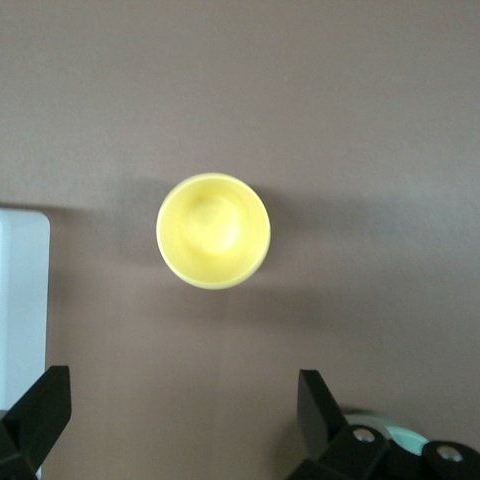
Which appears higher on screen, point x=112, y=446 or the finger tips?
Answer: the finger tips
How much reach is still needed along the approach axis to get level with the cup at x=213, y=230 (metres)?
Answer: 0.186
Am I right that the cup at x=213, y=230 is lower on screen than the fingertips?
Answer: no
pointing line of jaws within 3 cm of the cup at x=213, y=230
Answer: no
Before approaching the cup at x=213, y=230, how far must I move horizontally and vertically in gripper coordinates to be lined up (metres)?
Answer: right by 0.014 / up by 0.058
